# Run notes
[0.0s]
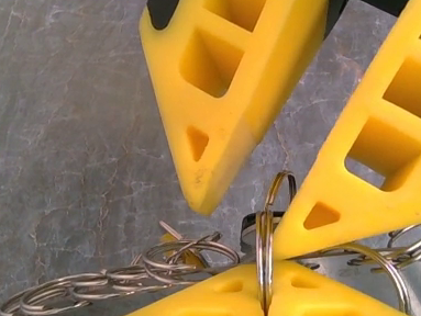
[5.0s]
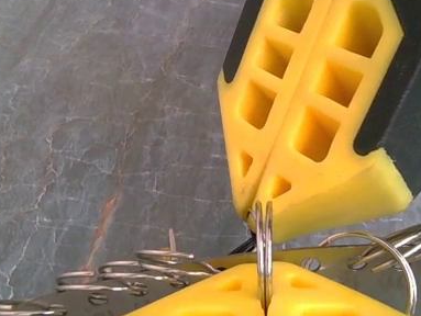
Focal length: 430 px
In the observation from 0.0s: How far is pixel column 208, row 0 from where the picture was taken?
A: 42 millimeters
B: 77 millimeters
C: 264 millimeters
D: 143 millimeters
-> B
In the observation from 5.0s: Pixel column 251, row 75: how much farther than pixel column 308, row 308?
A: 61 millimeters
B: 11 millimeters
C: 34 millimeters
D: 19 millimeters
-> C
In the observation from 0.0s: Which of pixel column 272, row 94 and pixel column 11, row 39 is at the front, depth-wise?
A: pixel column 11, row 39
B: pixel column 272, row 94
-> B
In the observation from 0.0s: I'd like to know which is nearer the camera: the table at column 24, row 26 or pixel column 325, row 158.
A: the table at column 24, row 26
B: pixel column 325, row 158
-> B
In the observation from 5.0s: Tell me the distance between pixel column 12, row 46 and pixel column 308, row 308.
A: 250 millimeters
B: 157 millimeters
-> A
